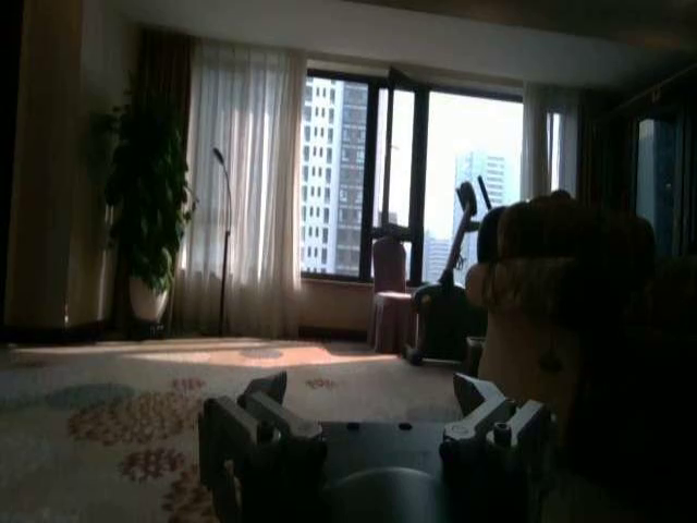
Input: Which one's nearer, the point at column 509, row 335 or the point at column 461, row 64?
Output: point at column 509, row 335
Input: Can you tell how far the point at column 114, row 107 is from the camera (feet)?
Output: 10.5
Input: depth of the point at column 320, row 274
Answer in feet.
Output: 13.1
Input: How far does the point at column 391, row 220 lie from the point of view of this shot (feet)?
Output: 13.2
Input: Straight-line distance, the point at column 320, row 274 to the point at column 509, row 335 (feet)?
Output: 7.9
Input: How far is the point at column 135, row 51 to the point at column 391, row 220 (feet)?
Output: 9.5
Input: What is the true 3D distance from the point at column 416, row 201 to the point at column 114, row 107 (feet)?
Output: 10.1
